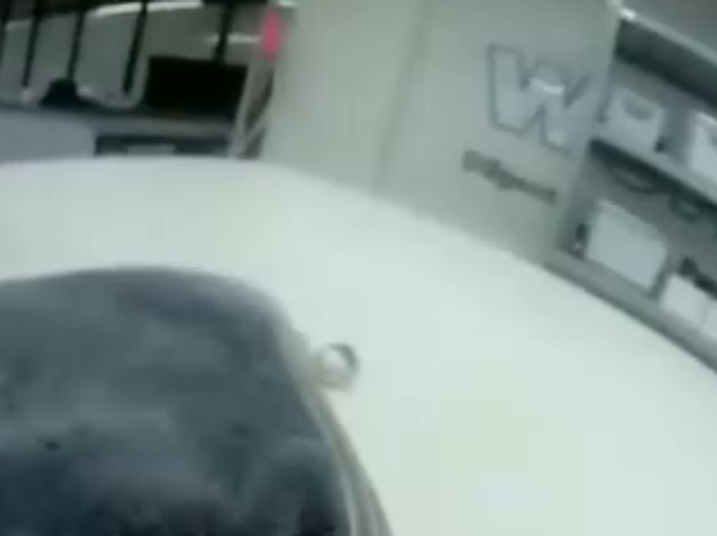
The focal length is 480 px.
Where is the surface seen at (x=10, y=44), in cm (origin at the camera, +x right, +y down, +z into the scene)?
(-366.7, -290.4, 414.7)

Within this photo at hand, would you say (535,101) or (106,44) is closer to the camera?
(535,101)

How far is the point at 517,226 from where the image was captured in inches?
98.78

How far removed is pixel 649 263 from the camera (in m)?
1.919

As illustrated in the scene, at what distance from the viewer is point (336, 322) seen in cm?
32.2

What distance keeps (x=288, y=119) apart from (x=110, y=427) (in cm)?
269.9

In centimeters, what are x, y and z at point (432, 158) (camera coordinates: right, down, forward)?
(41.9, -60.7, 261.6)

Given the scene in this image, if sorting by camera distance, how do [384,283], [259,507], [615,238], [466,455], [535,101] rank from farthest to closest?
[535,101], [615,238], [384,283], [466,455], [259,507]

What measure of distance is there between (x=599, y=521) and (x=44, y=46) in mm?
5687

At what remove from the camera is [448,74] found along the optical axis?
2.494 m

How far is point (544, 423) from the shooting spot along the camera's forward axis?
28.5 cm

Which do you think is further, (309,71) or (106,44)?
(106,44)

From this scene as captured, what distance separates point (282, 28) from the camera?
2514mm

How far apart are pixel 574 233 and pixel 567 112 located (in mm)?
651

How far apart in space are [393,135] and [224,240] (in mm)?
2345

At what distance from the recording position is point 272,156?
8.928ft

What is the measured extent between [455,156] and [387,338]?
239.7 centimetres

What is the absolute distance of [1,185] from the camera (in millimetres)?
442

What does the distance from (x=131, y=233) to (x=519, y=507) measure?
0.351 m

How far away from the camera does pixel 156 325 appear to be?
168 millimetres

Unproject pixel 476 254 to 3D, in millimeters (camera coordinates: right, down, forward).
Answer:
(188, -27, 767)

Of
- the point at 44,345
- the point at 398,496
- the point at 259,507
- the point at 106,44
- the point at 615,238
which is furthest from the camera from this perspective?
the point at 106,44

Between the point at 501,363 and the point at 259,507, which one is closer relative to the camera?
the point at 259,507
